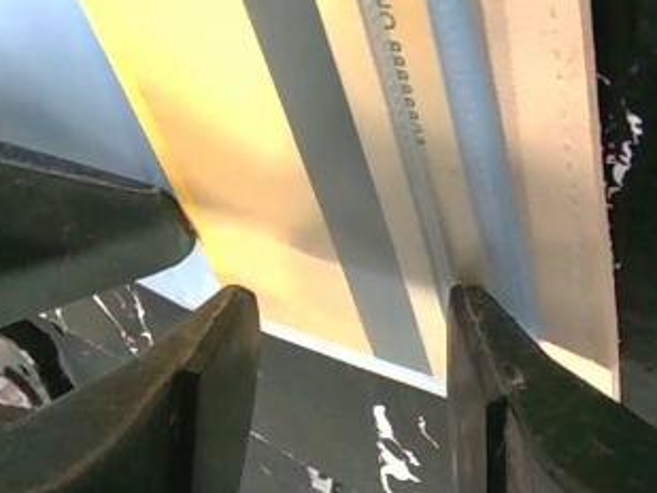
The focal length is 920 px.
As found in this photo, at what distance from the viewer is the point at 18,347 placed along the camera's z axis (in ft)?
1.066

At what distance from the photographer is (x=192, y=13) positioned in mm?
135

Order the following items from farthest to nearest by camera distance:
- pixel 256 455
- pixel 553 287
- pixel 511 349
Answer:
pixel 256 455 > pixel 553 287 > pixel 511 349

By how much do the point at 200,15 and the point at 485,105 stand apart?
4.5cm

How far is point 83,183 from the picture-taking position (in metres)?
0.171

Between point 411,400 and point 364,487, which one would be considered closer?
point 411,400

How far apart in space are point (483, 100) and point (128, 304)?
158 mm

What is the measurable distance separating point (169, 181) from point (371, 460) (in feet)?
0.284

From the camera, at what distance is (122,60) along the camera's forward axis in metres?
0.153

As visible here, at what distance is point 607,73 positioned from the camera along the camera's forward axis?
0.371 feet

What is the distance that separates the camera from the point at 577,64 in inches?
4.22

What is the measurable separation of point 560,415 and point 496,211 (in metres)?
0.045

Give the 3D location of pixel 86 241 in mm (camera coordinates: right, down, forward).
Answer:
(-45, -1, 176)

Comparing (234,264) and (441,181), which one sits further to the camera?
(234,264)

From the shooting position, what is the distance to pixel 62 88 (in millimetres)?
182

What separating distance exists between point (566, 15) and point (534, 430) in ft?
0.159

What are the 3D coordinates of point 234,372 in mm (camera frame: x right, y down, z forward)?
(-13, 17, 129)

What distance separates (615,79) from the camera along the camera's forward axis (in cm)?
11.3

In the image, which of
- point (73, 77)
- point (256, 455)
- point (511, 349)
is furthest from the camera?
point (256, 455)

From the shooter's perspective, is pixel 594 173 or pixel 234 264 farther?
pixel 234 264

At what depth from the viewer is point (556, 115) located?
113mm

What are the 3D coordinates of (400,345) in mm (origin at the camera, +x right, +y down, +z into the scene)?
(13, 18, 166)

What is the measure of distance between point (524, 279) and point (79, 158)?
10.2 cm
